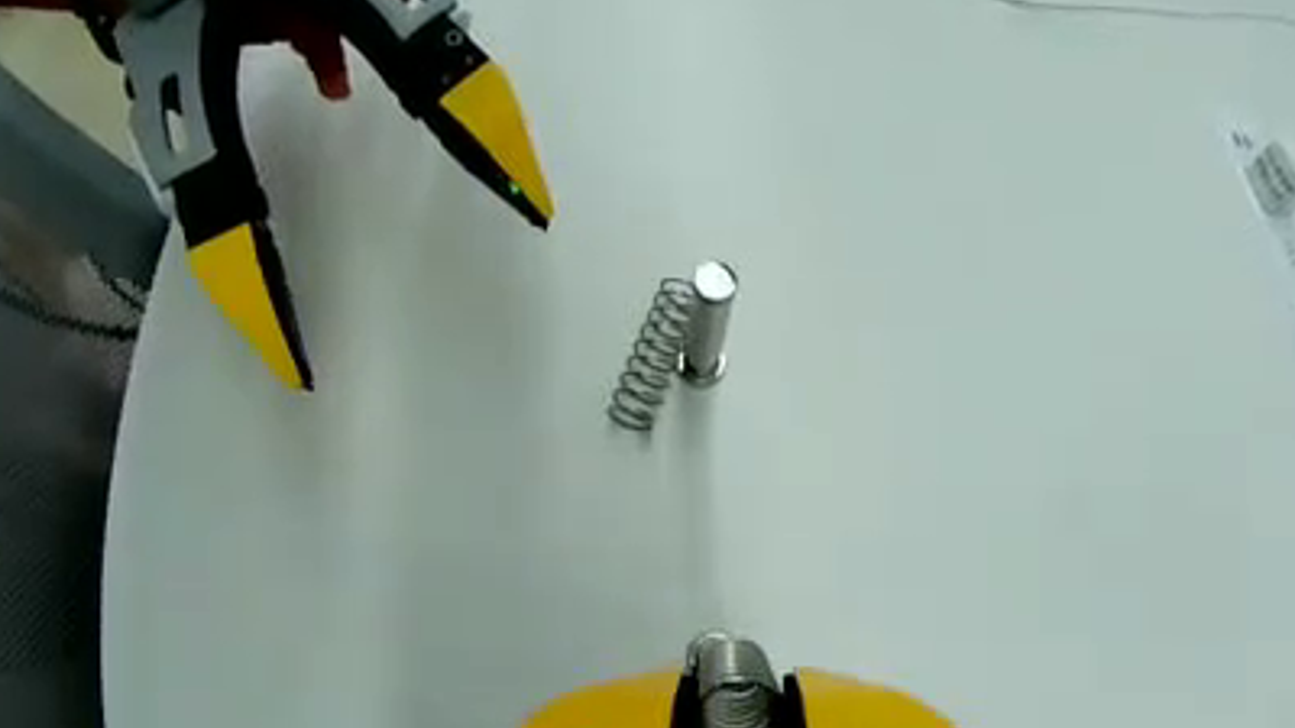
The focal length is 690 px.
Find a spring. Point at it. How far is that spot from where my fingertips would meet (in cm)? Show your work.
Where the fingertips would meet: at (762, 669), depth ≈ 12.5 cm
Spring: at (652, 360), depth ≈ 22.5 cm
Forward = object depth - fingertip depth = 22.5 - 12.5 = 10.0 cm
Right of the fingertips ≈ -3.4 cm
Down from the fingertips ≈ -6.1 cm
Straight-line distance = sqrt(forward^2 + right^2 + down^2) = sqrt(10.0^2 + (-3.4)^2 + (-6.1)^2) = 12.2 cm
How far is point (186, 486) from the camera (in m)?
0.186
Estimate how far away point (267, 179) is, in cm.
23.8
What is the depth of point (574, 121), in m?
0.267
